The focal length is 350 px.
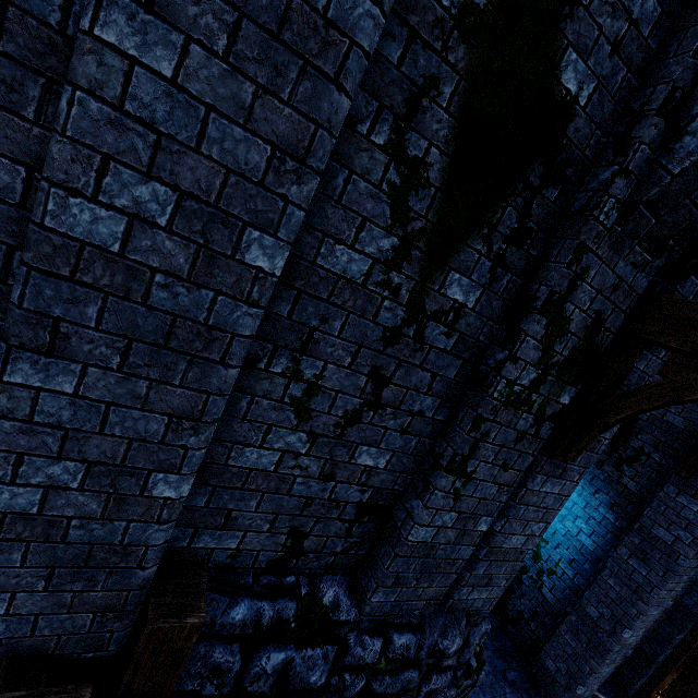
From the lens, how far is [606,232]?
2.55 meters

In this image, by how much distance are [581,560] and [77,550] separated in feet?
30.1

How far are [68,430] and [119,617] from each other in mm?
1473

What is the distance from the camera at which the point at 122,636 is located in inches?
94.3

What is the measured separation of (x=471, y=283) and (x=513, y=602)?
30.3 ft

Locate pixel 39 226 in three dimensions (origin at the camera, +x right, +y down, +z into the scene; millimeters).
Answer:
(-1280, -508, 1445)

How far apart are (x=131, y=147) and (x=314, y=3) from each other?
987 millimetres

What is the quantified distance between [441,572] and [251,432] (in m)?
2.48

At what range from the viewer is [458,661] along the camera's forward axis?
3.84 meters

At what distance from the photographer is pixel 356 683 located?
3.19 metres

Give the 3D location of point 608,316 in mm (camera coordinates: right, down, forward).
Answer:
(2151, -267, 2898)

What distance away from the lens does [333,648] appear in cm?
309

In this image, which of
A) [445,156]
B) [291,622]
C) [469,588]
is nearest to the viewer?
[445,156]

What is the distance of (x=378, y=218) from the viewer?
2221 mm

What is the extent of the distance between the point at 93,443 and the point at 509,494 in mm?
3401

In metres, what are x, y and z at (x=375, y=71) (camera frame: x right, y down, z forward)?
(0.15, -1.52, 1.91)

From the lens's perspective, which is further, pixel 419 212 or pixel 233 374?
pixel 419 212

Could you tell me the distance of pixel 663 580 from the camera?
614 centimetres

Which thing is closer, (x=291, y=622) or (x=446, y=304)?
(x=446, y=304)

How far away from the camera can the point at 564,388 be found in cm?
305

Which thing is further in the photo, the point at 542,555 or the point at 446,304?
the point at 542,555

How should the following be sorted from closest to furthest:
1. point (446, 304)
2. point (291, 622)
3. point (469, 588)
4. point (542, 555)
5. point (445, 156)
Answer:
point (445, 156) → point (446, 304) → point (291, 622) → point (469, 588) → point (542, 555)

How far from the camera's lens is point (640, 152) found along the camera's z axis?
2.39 meters
